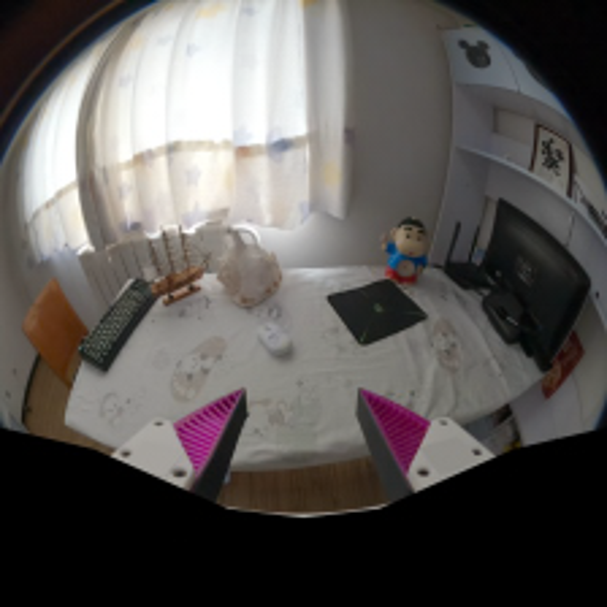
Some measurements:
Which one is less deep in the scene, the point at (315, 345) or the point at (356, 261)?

point at (315, 345)

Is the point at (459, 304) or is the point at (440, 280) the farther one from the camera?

point at (440, 280)

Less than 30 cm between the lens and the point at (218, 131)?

No

